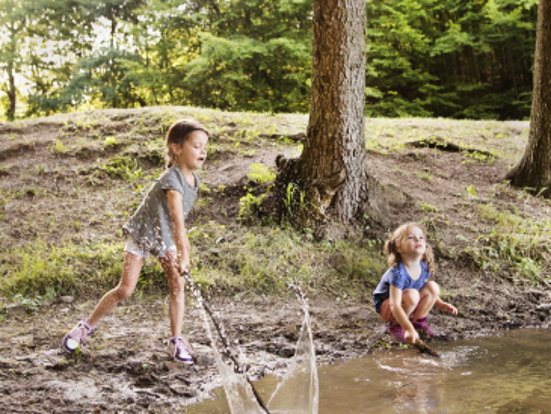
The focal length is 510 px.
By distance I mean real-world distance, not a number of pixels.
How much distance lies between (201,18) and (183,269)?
21.7 metres

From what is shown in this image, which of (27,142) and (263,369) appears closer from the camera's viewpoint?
(263,369)

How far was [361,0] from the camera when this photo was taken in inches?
264

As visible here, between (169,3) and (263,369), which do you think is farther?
(169,3)

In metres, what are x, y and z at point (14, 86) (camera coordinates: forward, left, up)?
(28.25, 14.39, 6.62)

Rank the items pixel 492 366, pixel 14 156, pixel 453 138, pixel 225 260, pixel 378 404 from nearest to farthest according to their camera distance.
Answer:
pixel 378 404
pixel 492 366
pixel 225 260
pixel 14 156
pixel 453 138

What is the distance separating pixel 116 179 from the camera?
345 inches

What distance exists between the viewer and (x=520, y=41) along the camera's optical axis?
21.7m

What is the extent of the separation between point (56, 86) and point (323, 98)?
25.9 m

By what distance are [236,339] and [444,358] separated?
183 centimetres

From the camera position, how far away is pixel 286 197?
7041mm

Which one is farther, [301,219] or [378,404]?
[301,219]

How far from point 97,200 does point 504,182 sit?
6.94 meters

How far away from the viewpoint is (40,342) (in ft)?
14.7

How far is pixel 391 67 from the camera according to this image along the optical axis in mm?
21870

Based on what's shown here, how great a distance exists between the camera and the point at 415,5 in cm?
2075

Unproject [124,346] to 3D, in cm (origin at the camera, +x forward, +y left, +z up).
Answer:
(438, 129, -119)

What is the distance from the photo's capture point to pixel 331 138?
6798 mm

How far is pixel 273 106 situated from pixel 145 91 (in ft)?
27.0

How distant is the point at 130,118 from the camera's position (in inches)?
438

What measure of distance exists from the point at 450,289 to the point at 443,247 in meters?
0.81

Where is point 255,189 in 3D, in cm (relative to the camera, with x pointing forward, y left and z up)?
(771, 30, 26)

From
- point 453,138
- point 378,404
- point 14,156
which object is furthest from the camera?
point 453,138
